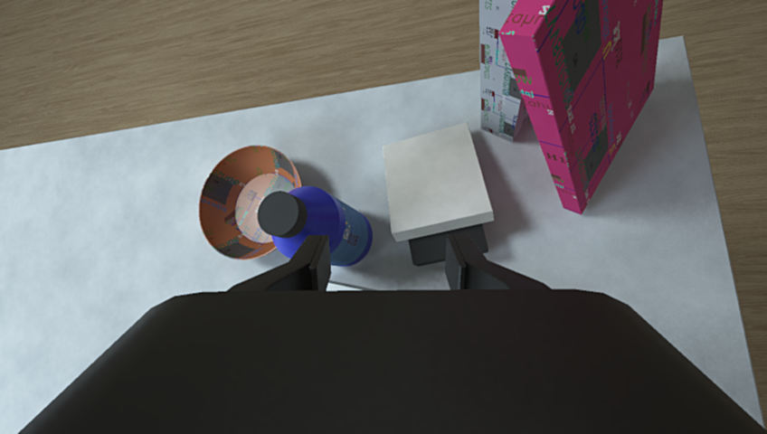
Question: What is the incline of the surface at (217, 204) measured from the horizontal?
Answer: 56 degrees.

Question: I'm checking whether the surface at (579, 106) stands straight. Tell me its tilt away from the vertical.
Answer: 19 degrees.

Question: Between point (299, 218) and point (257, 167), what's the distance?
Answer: 17.3 cm.

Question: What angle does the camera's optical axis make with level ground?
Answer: 72 degrees.

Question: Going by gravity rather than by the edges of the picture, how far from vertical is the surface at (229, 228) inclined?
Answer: 39 degrees.

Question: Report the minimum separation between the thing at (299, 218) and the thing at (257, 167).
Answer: 0.7 cm.

